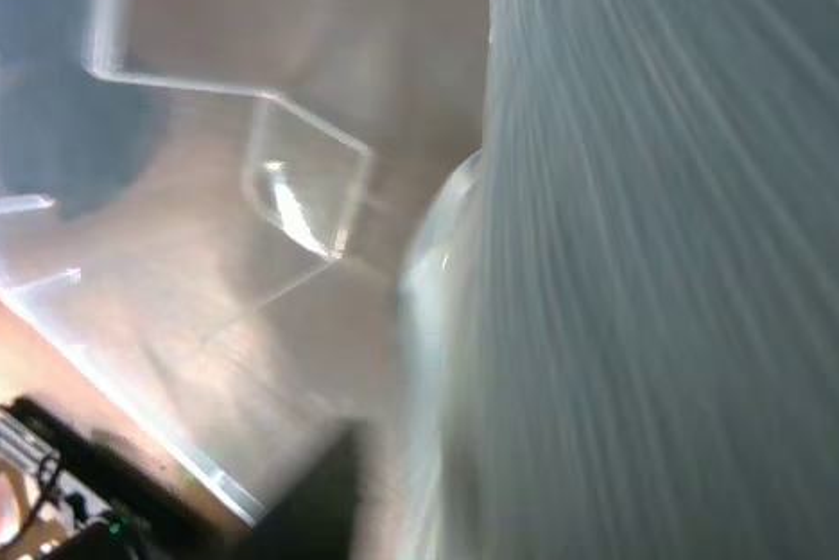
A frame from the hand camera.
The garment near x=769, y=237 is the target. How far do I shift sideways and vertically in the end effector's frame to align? Right: 0.109 m; down: 0.020 m.
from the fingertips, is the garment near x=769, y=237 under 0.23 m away Yes.
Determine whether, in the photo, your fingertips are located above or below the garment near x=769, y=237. Below.
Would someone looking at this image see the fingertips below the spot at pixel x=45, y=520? No.
